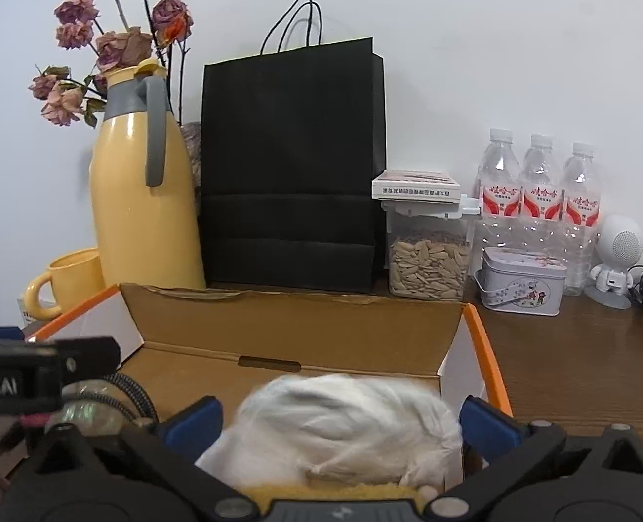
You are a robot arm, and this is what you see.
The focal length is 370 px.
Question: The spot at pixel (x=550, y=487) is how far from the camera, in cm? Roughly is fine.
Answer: ~5 centimeters

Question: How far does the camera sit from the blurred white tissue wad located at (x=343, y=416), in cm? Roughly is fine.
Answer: ~13 centimeters

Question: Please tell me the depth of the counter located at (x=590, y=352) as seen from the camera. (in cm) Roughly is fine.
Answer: ~31 centimeters

